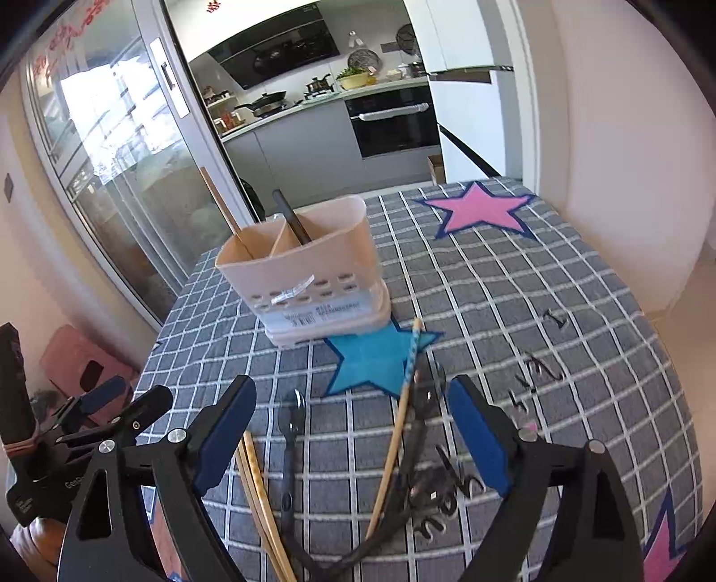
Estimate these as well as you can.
Looking at this photo, what's the depth of the spot at pixel column 203, row 130?
Answer: around 16.4 in
the spot at pixel column 561, row 367 or the spot at pixel column 139, row 265 nearer to camera
Answer: the spot at pixel column 561, row 367
Estimate depth: the spot at pixel column 533, row 233.
Answer: around 13.4 in
20 in: is the spot at pixel column 392, row 112 farther than that from the camera?
Answer: yes
